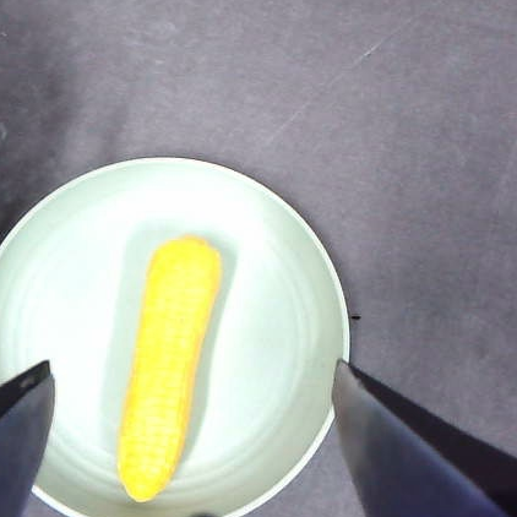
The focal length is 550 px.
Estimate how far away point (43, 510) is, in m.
0.294
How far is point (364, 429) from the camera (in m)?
0.112
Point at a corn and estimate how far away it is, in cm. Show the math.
Location: (167, 357)
Edge pixels: (139, 501), (192, 236)
Size in pixels = sqrt((192 - 139)**2 + (501 - 236)**2) = 270 px
True size ~ 13.6 cm
Depth = focal length * true size / size in pixels = 550 * 13.6 / 270 = 27.7 cm
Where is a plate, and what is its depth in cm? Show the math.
Location: (283, 293)
Edge pixels: (64, 185), (262, 504)
Size in pixels = sqrt((262 - 64)**2 + (504 - 185)**2) = 375 px
True size ~ 20.1 cm
Depth = focal length * true size / size in pixels = 550 * 20.1 / 375 = 29.5 cm
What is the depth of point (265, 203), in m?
0.317
